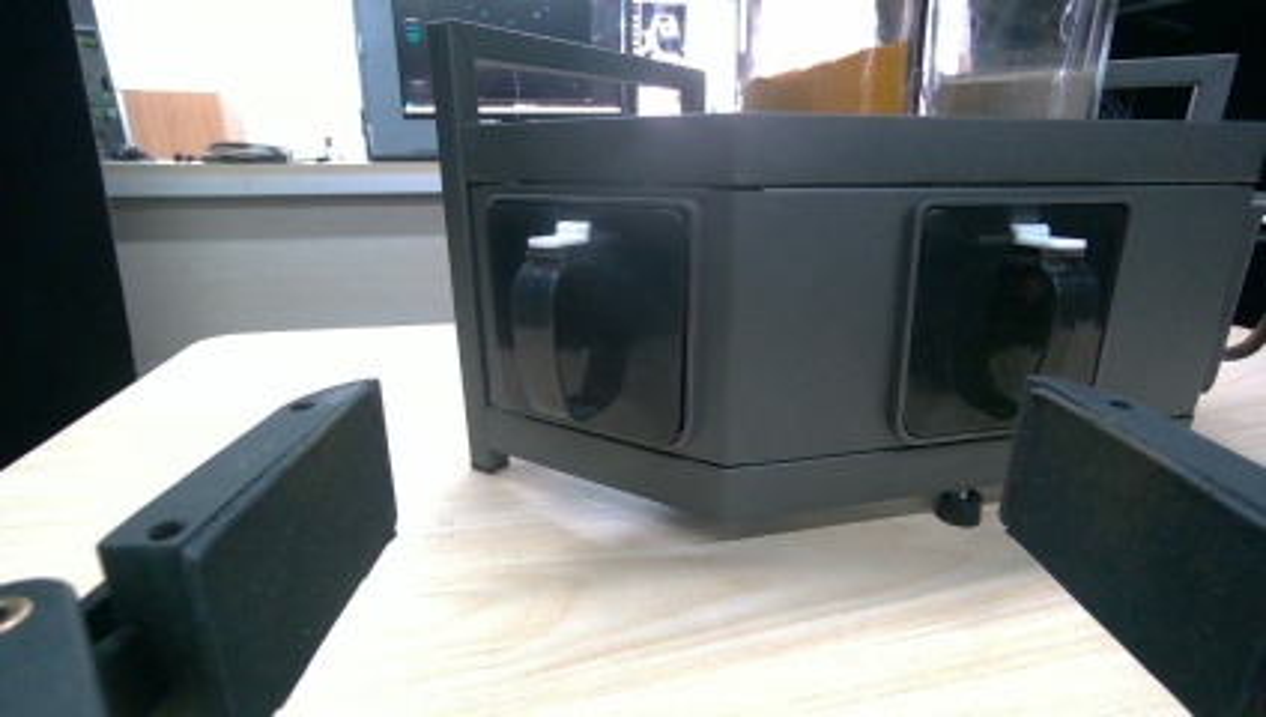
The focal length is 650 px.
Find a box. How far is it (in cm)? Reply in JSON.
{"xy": [807, 300], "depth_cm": 19.4}
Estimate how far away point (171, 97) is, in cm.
339.5
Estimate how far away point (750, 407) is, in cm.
20.0
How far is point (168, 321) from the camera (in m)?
1.433
